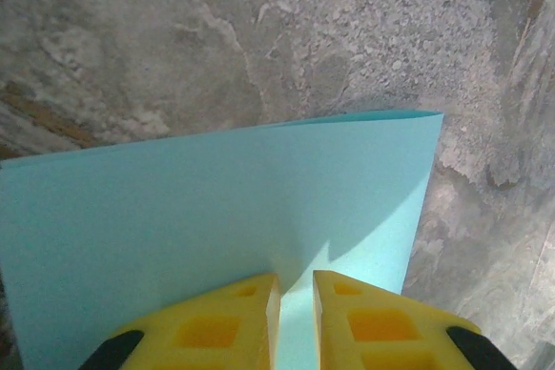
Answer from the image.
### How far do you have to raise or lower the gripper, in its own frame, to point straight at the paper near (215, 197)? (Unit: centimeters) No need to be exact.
up: 3 cm

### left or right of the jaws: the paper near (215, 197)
left

